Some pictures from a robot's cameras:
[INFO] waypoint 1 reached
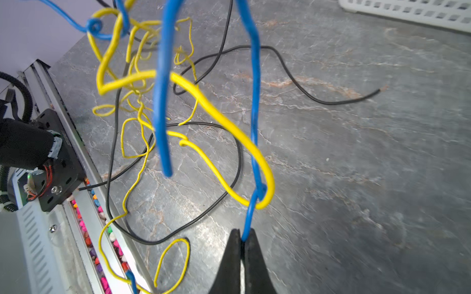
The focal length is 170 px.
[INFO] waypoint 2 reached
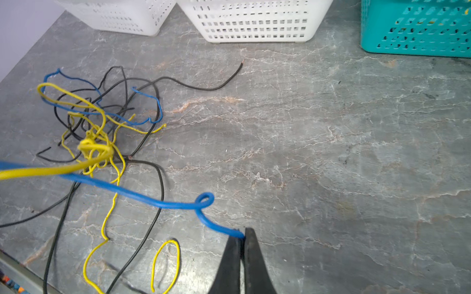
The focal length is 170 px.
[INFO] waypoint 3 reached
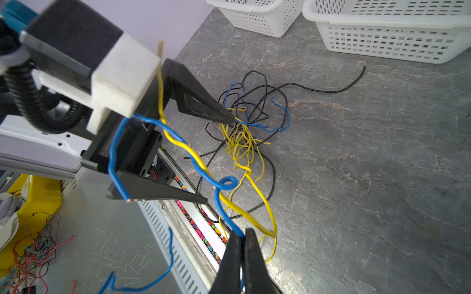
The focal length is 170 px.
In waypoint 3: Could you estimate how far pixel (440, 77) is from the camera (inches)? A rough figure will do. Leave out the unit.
10

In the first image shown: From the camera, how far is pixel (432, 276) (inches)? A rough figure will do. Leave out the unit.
5

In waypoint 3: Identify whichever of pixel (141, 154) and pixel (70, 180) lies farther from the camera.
pixel (70, 180)

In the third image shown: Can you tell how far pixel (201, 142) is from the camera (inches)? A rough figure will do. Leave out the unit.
17

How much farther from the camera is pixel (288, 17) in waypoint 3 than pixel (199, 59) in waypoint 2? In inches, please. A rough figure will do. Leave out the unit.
3

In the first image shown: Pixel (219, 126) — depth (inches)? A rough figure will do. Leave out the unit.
9

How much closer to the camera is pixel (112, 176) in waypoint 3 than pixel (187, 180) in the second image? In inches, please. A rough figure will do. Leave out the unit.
4

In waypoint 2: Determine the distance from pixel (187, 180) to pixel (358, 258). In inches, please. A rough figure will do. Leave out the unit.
8

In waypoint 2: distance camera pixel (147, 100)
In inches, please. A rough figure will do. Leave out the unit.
12

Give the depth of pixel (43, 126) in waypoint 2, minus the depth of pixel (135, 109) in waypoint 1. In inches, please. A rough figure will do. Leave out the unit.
2

